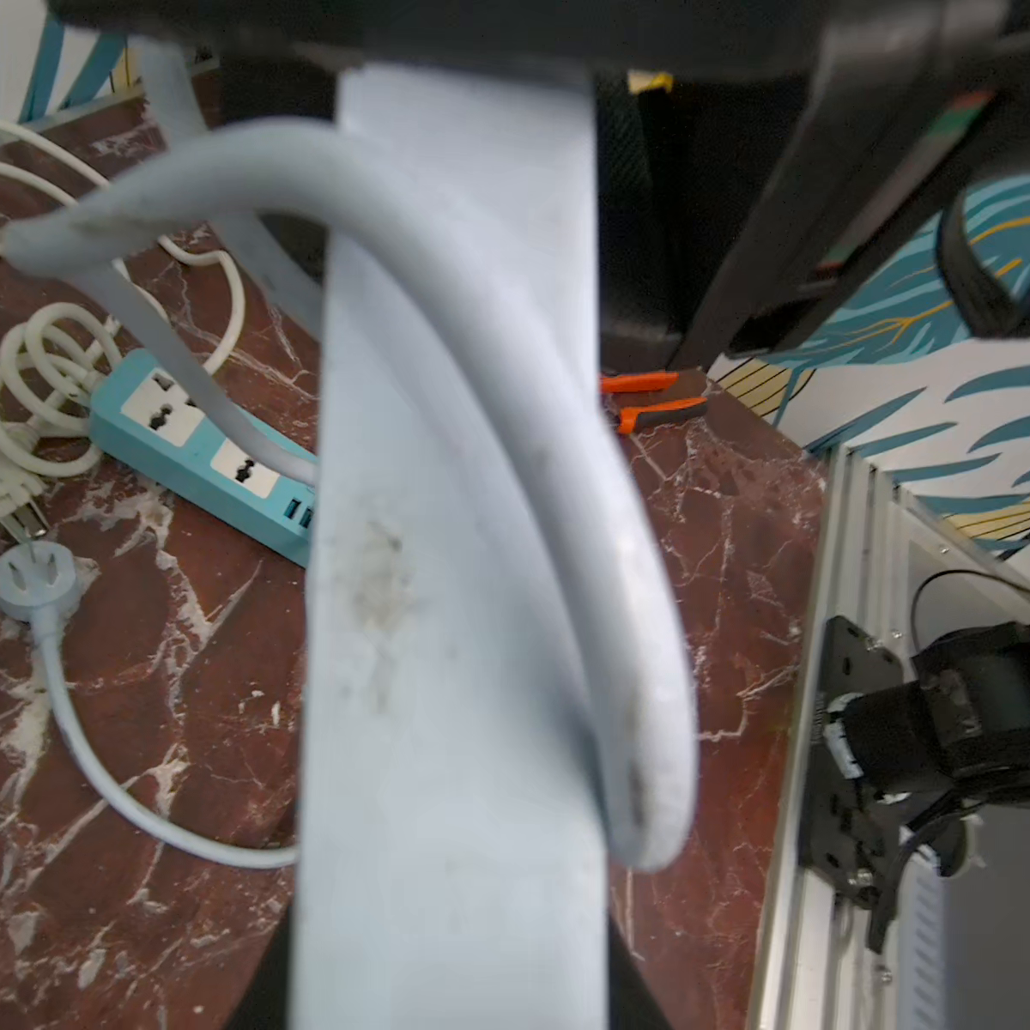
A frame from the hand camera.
to get centred horizontally in the frame, the power strip needs to go right.
To be horizontally centred in the photo, the plug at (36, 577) would need to move right.
